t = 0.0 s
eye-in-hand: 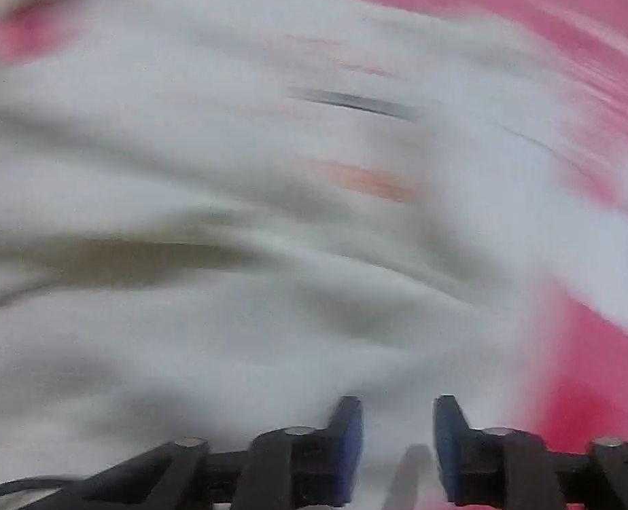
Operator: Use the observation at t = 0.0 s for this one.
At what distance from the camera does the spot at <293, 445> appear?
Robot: 0.090 meters
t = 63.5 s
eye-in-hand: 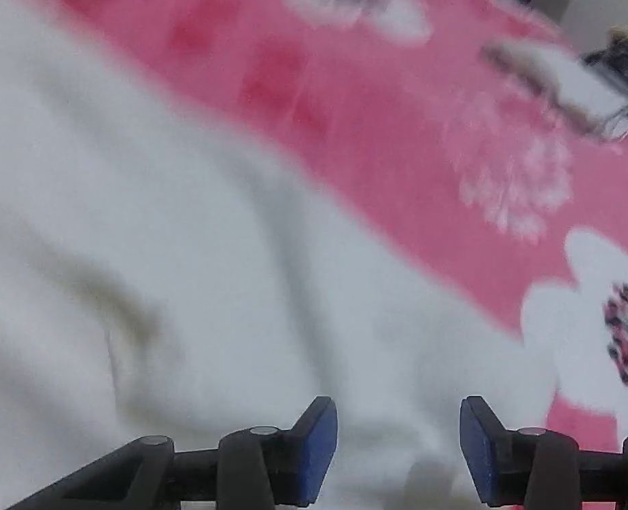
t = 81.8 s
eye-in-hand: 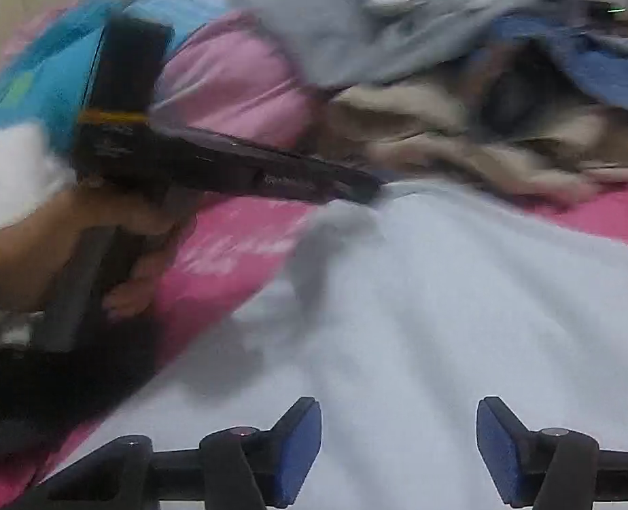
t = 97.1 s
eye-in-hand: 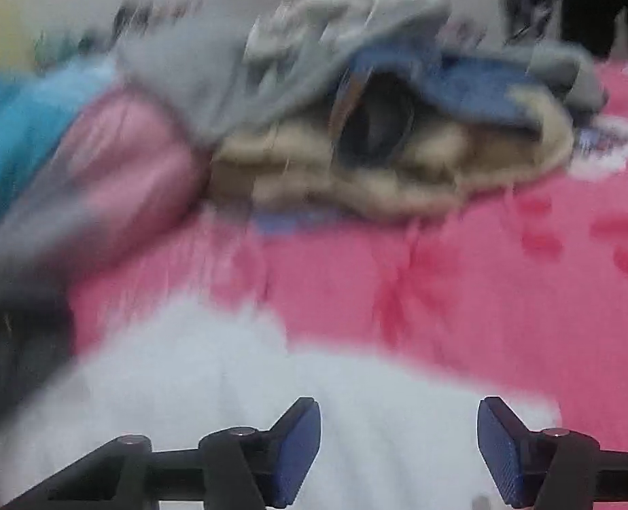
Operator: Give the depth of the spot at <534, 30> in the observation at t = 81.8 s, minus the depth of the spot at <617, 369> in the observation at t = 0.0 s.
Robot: 0.139 meters
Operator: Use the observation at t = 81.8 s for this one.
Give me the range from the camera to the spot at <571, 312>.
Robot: 0.267 meters
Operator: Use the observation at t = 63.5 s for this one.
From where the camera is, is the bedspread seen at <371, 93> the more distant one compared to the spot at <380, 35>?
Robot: no
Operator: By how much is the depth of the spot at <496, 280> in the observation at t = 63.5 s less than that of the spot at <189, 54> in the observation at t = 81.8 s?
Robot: 0.218 meters
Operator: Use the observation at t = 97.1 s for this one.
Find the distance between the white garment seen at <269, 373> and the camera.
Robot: 0.276 meters
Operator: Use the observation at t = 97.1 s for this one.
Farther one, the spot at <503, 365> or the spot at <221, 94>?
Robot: the spot at <221, 94>
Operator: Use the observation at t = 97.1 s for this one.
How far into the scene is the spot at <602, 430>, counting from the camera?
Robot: 0.219 meters
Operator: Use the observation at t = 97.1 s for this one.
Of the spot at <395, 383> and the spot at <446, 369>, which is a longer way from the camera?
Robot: the spot at <446, 369>
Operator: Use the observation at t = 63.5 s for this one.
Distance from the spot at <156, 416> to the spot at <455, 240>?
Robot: 0.206 meters
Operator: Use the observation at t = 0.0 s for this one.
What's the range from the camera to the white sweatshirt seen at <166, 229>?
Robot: 0.239 meters
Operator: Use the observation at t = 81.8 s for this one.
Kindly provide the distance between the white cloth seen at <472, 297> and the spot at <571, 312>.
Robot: 0.060 meters
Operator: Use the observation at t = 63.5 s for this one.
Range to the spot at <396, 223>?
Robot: 0.292 meters
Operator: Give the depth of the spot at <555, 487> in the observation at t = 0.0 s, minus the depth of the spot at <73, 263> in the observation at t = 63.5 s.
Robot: -0.124 meters
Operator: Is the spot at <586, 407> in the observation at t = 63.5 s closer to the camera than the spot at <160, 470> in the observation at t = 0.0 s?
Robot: no
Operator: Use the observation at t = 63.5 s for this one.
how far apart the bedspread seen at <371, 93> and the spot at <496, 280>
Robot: 0.185 meters
